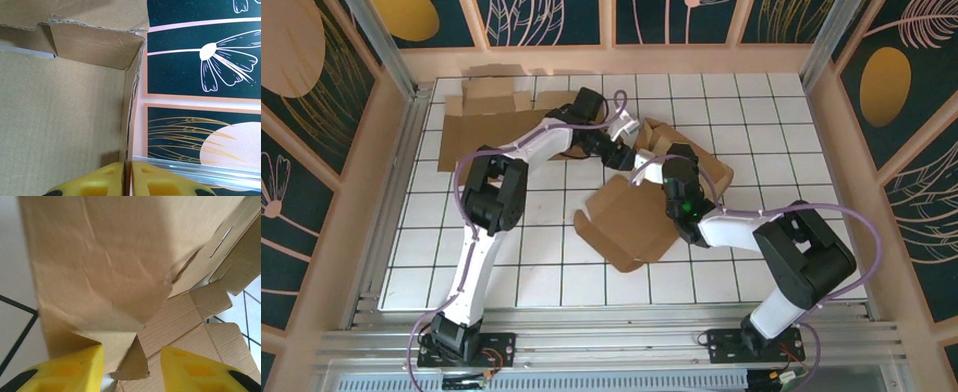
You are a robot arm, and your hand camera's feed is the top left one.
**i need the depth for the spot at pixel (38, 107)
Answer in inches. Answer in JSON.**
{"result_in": 5.3}

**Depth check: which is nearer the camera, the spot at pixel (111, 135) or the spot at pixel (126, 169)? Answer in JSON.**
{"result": "spot at pixel (126, 169)"}

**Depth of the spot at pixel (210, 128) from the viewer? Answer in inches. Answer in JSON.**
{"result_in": 20.5}

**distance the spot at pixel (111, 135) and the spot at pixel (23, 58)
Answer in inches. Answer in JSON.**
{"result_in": 3.6}

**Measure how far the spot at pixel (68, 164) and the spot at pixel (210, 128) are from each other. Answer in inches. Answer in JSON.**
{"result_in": 18.6}

